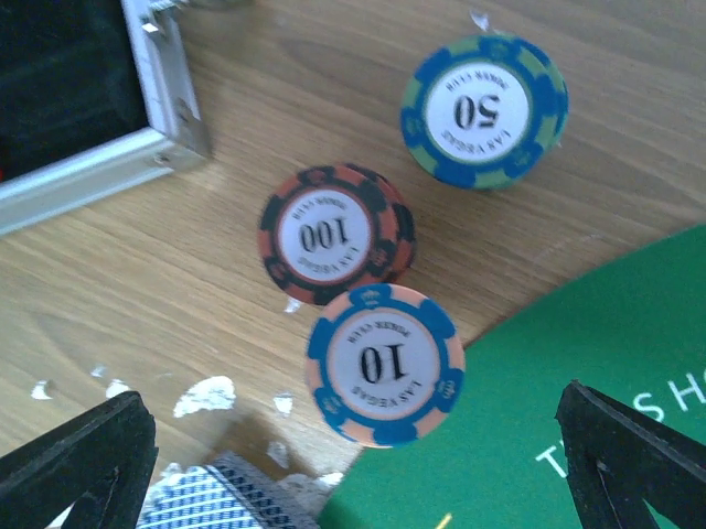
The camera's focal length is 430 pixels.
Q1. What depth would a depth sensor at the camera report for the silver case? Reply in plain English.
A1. By my estimate, the silver case is 0.15 metres from the camera.

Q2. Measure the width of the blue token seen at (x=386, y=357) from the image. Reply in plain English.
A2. A grasp on the blue token seen at (x=386, y=357) requires a jaw opening of about 0.04 metres.

